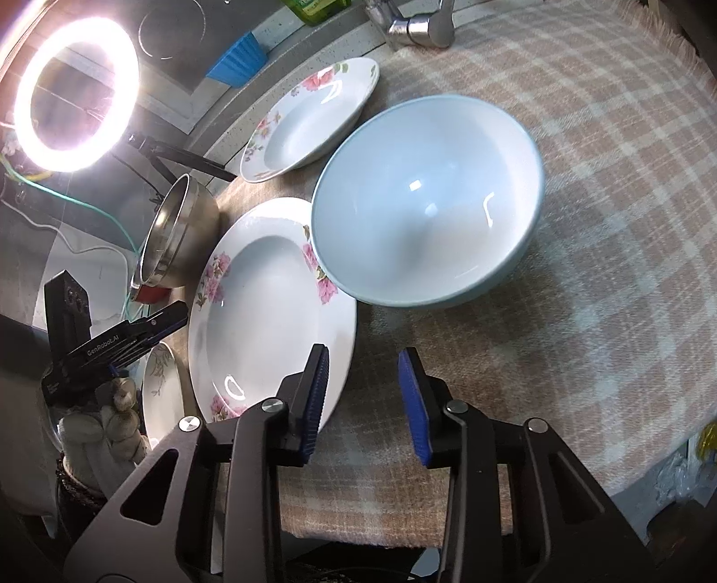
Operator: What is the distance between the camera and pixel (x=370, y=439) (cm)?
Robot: About 14.4 cm.
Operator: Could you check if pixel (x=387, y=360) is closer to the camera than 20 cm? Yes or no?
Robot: Yes.
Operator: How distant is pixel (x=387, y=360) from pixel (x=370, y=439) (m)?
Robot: About 0.050 m.
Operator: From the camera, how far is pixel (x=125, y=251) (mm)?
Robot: About 567 mm.
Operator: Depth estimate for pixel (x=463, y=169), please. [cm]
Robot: About 13.0 cm.
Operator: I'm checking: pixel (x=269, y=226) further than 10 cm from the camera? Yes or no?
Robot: Yes.
